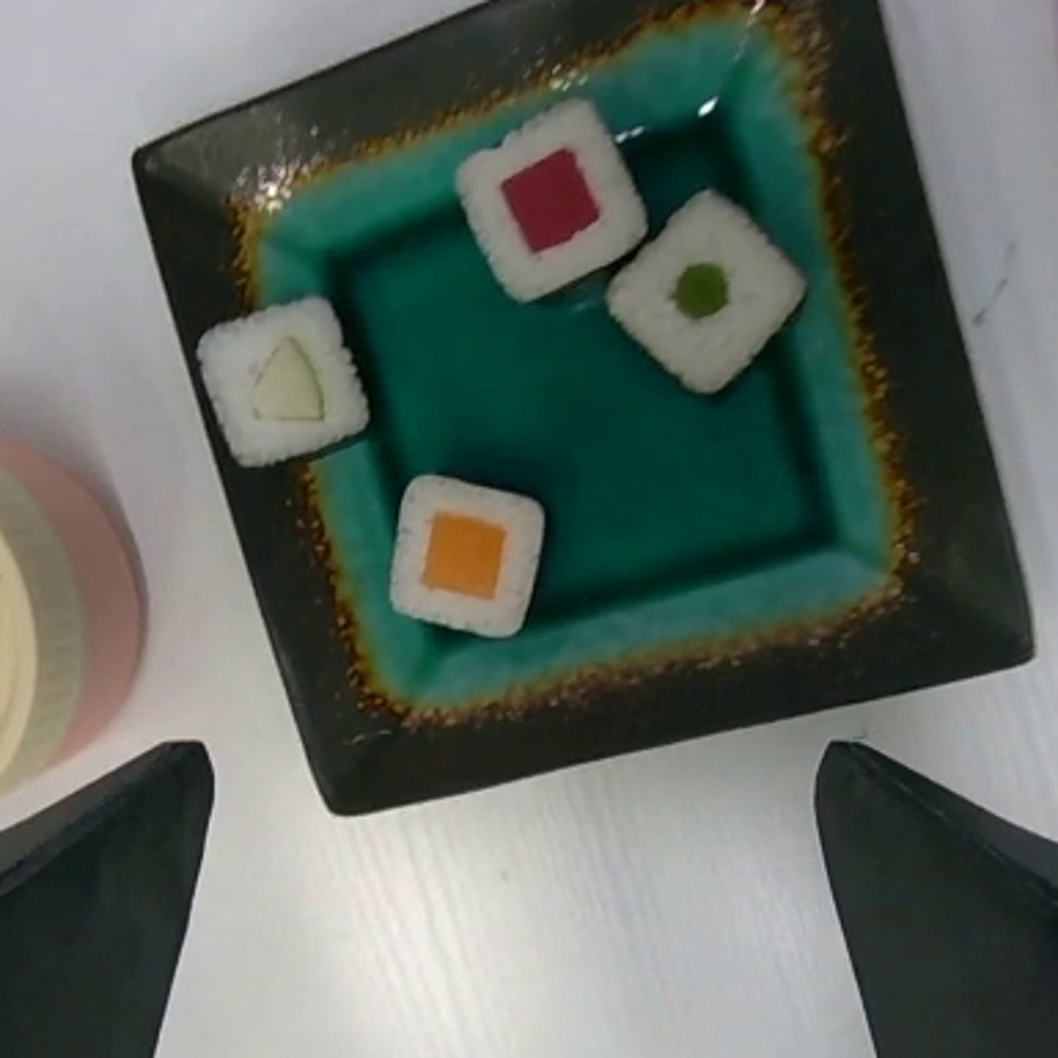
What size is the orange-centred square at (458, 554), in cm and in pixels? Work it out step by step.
Actual size: about 2.1 cm
Opposite edges: (426, 549), (502, 561)
Size in pixels = sqrt((502 - 426)^2 + (561 - 549)^2) = 77 px
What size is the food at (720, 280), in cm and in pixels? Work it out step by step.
Actual size: about 3.9 cm
Opposite edges: (651, 350), (763, 237)
Size in pixels = sqrt((763 - 651)^2 + (350 - 237)^2) = 159 px
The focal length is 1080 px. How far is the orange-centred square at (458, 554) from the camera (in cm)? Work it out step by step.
Depth = focal length * actual size / size in pixels = 1080 * 2.1 / 77 = 29.5 cm
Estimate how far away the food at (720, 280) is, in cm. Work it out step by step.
Depth = focal length * actual size / size in pixels = 1080 * 3.9 / 159 = 26.5 cm
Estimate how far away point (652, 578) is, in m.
0.309
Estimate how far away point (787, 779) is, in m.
0.322
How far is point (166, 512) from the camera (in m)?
0.346
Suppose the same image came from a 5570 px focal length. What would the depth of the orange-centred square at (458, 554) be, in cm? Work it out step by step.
Depth = focal length * actual size / size in pixels = 5570 * 2.1 / 77 = 151.9 cm
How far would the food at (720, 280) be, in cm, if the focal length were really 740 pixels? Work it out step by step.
Depth = focal length * actual size / size in pixels = 740 * 3.9 / 159 = 18.2 cm
